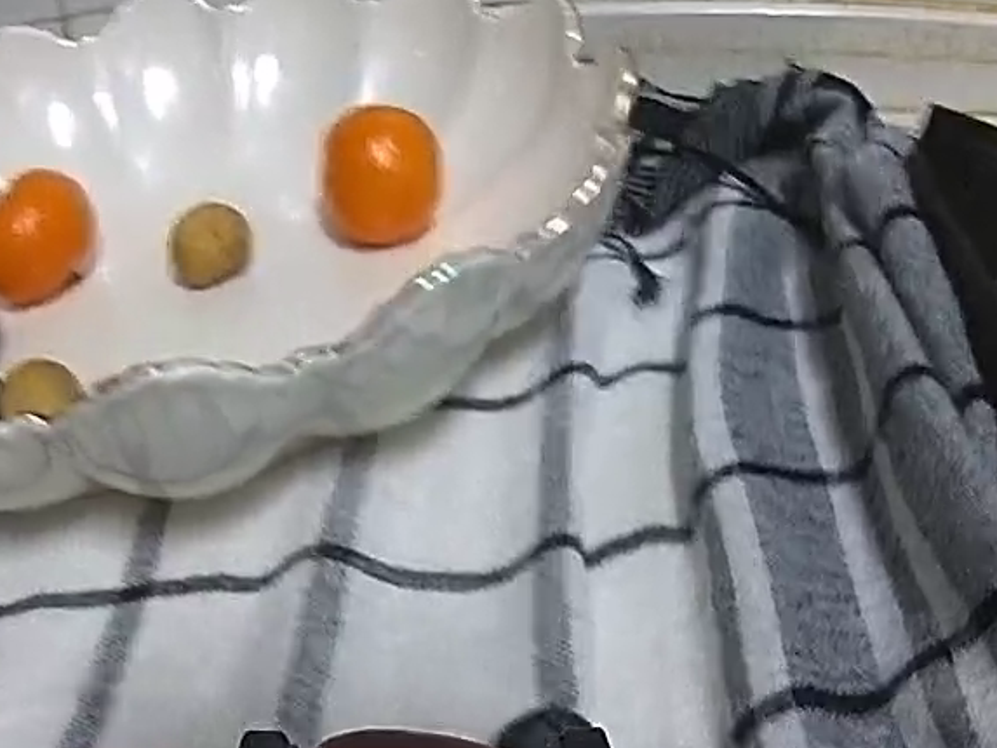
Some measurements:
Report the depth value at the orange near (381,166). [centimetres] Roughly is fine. 32 centimetres
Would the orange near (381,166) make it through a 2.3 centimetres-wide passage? no
